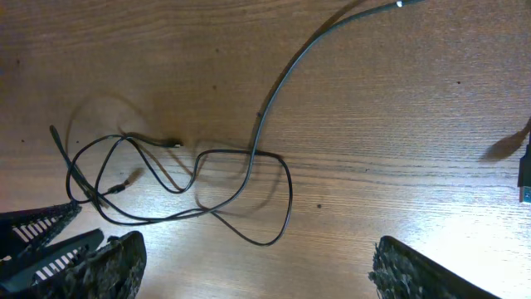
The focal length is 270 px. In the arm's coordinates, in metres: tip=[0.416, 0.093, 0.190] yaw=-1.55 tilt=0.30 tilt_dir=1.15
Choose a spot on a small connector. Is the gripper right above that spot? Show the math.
Small connector: at (524, 174)
Going straight down, the gripper lands at: (316, 128)
Error right in the image ≈ 0.180 m
Error up in the image ≈ -0.028 m
Image right, in the arm's axes = (cos(yaw), sin(yaw)) = (cos(-1.55), sin(-1.55)) = (0.021, -1.000)
Image up, in the arm's axes = (-sin(yaw), cos(yaw)) = (1.000, 0.021)
Move = error right × image right + error up × image up = 0.180 × (0.021, -1.000) + (-0.028) × (1.000, 0.021) = (-0.024, -0.181) m
New position = tip + move = (0.416, 0.093) + (-0.024, -0.181) = (0.392, -0.088) m
Distance to move = √((-0.024)² + (-0.181)²) = 0.183 m
Lined up (within 0.02 m)? 0.183 ≥ 0.02, so no
